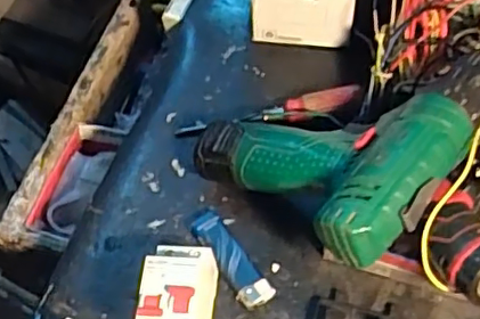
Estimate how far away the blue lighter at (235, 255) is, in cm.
47.0
